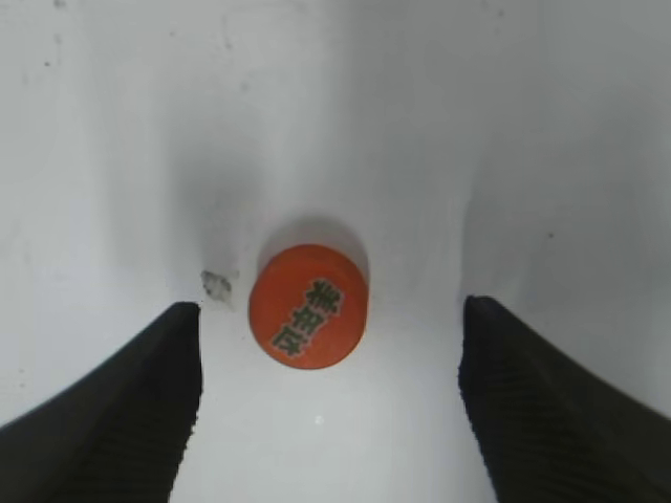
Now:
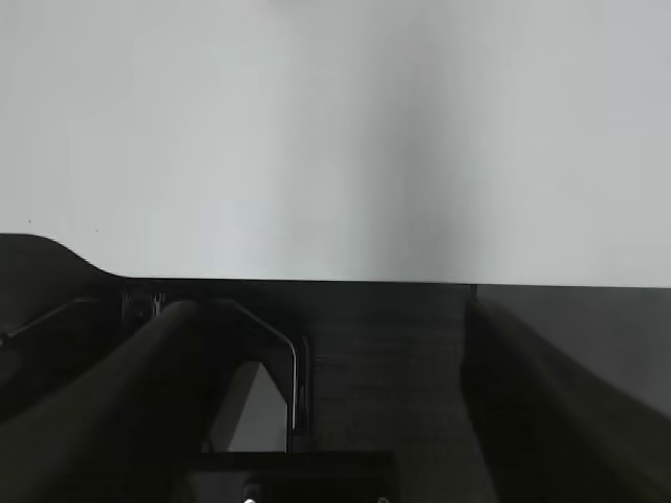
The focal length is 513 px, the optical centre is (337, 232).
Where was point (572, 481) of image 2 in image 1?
on the gripper
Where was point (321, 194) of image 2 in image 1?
out of view
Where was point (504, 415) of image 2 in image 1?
on the gripper
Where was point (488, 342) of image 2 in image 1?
on the gripper
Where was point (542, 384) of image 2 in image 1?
on the gripper
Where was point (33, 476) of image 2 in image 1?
on the gripper
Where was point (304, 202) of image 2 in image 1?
out of view
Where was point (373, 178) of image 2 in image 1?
out of view
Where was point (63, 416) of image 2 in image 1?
on the gripper
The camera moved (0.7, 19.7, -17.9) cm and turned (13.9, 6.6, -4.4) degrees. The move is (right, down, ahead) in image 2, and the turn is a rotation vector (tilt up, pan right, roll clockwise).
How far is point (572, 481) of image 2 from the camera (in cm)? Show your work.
Match in image 1: it moves with the camera, so can't triangulate
Depth ≈ 7.1 cm
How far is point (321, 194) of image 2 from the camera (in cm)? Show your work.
Match in image 1: out of view, so can't triangulate
Depth ≈ 30.8 cm
